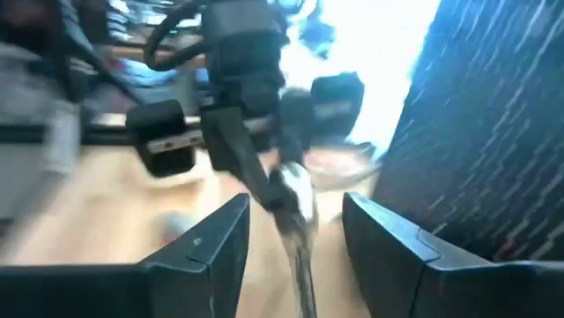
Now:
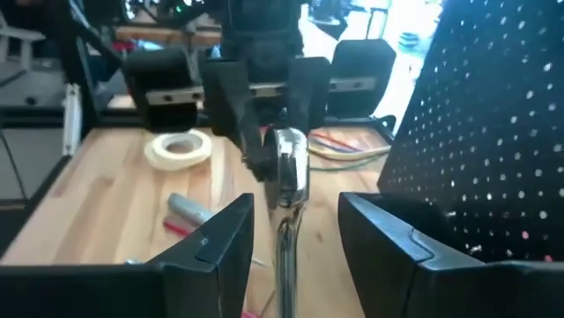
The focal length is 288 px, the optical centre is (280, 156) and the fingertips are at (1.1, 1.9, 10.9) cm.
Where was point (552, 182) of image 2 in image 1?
[530, 193]
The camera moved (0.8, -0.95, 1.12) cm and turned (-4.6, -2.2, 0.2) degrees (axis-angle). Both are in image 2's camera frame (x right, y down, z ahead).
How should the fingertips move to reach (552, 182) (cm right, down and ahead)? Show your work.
Match in image 1: (530, 193)
Lens distortion: small
Corrected for the turn = (530, 193) rotated by (4.6, 2.2, -0.2) degrees = (548, 170)
Shift in y = 170 - 182 = -12 px
Pixels from centre = 170 - 156 = 14 px
Depth = (focal length * move down - pixels from centre * move ahead) / shift = (288 * (-0.95) - 14 * 1.12) / (-12) = (-273.6 - 15.68) / (-12) = -289.28 / (-12) = 24.1 cm
Right of the camera: about 23.1 cm
Down from the camera: about 2.3 cm
From the fingertips = (right, down, depth) - fingertips = (23.1, 2.3, 24.1) - (1.1, 1.9, 10.9) = (22.0, 0.4, 13.2) cm
Between the fingers? no
